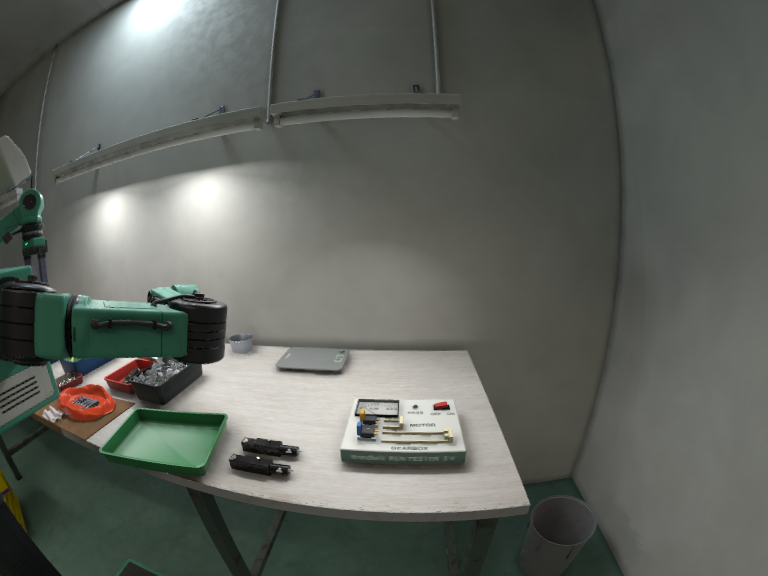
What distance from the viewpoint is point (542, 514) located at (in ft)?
3.048

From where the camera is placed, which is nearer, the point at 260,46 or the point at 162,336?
the point at 162,336

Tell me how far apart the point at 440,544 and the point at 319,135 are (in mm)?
1602

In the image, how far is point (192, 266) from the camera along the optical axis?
1.198 m

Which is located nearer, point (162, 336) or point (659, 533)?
point (162, 336)

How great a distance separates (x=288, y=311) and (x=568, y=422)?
50.02 inches

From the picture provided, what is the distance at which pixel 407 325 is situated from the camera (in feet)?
3.886

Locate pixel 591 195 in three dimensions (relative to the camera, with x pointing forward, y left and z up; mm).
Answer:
(1040, -771, 344)

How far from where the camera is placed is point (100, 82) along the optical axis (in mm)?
1045

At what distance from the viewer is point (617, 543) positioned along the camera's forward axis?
78.6cm

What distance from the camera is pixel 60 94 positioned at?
1.059m

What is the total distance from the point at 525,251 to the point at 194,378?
1.172 m

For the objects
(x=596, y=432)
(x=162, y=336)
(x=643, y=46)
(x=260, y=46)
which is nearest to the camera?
(x=162, y=336)

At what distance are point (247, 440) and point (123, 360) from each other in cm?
78.9

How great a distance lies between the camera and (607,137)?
0.987 metres

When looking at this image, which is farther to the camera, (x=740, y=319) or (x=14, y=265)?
(x=14, y=265)

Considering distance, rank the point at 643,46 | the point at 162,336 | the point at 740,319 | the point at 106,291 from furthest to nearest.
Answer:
the point at 106,291 > the point at 643,46 > the point at 740,319 > the point at 162,336

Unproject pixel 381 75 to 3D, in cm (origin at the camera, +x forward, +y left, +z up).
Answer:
(101.1, 0.9, 74.9)

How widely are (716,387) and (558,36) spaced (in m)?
1.320

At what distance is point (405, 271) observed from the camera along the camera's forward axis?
1146 millimetres

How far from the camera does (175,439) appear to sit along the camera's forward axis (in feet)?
1.946

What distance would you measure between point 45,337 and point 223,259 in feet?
3.260

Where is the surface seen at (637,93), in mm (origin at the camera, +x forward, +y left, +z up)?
(802, -906, 696)
